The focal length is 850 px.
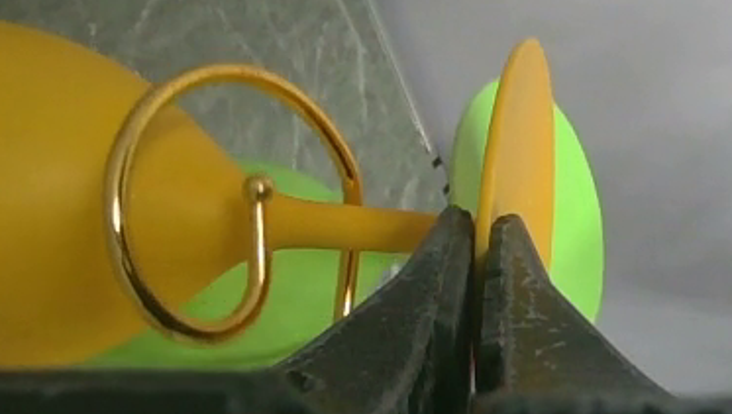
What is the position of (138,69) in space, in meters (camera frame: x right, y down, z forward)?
(-0.139, -0.087, 0.557)

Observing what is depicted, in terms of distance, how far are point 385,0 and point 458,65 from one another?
0.304 feet

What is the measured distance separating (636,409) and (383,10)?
2.618ft

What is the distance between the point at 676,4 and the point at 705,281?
276mm

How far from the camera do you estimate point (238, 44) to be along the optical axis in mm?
625

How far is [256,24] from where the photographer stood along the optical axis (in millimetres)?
641

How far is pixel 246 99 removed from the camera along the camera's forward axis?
0.626m

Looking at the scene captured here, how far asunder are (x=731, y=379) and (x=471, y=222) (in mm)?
791

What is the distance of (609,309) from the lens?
85.6 centimetres

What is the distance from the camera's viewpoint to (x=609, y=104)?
74.2cm

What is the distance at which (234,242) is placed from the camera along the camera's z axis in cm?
15.6

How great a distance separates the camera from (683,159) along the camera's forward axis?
2.398ft

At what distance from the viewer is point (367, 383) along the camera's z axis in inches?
3.06

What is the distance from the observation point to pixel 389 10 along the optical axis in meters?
0.806

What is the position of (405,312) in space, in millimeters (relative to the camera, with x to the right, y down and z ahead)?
(5, 12, 97)

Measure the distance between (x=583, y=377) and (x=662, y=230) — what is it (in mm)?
750

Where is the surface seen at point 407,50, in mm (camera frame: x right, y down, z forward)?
(41, -150, 808)
